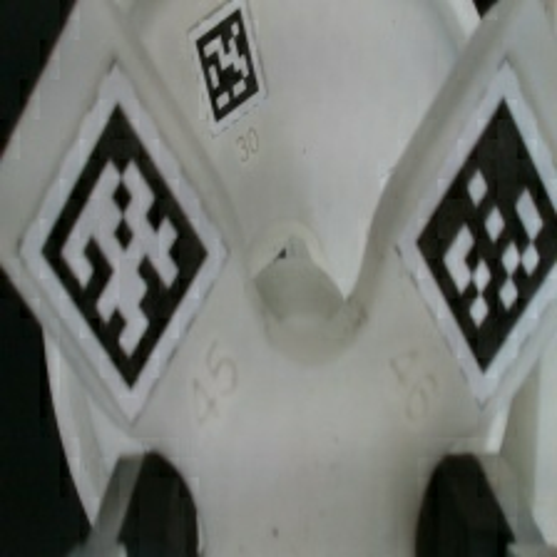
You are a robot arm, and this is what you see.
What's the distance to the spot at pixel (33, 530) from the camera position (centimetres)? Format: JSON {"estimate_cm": 19.0}
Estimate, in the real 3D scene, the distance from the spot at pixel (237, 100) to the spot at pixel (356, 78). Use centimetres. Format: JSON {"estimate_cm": 5.0}
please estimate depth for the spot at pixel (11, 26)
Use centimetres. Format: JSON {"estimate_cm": 16.3}
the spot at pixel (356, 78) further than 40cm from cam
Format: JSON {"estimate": false}
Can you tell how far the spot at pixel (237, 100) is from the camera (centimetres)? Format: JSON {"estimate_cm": 16.4}
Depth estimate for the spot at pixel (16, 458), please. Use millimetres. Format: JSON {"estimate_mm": 186}
